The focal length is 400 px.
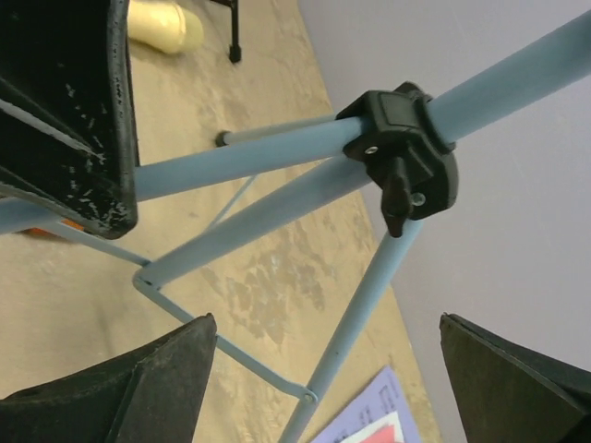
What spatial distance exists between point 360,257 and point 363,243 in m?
0.029

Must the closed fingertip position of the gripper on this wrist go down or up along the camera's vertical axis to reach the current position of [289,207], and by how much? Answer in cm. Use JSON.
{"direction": "up", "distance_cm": 4.5}

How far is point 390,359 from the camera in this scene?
0.555m

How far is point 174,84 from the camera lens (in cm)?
44.8

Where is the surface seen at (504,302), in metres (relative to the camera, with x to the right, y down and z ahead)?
(0.289, 0.112, 0.525)

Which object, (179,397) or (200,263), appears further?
(200,263)

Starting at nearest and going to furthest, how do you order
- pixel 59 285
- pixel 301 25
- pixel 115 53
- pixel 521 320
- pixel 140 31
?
1. pixel 115 53
2. pixel 59 285
3. pixel 140 31
4. pixel 521 320
5. pixel 301 25

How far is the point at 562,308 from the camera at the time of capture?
480 mm

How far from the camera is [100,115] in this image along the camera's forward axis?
11.6 centimetres

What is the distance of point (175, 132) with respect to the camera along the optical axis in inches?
16.73

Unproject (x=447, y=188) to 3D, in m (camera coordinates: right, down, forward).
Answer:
(0.062, -0.013, 0.158)

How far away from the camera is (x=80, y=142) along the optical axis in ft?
0.393

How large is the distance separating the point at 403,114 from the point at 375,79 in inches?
21.48

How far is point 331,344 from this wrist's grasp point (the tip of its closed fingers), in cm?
9.1

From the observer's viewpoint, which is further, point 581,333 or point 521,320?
point 521,320

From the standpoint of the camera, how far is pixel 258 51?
0.591 metres

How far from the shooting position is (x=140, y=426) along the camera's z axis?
0.090m

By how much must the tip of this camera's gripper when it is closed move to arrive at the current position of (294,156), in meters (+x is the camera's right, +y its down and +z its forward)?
(-0.012, -0.062, 0.006)

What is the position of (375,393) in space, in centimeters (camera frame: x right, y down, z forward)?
(10.1, 21.8, 49.5)

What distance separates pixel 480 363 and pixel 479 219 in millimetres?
494

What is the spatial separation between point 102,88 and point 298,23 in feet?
2.247

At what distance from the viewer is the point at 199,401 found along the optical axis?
12.9cm

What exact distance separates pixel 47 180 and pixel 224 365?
0.282 m

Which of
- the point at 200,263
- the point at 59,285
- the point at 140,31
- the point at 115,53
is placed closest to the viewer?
the point at 115,53

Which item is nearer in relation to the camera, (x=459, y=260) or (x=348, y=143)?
(x=348, y=143)

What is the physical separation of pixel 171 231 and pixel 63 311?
0.112 metres

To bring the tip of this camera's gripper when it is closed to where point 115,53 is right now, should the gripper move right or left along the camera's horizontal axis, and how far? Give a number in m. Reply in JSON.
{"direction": "left", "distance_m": 0.057}
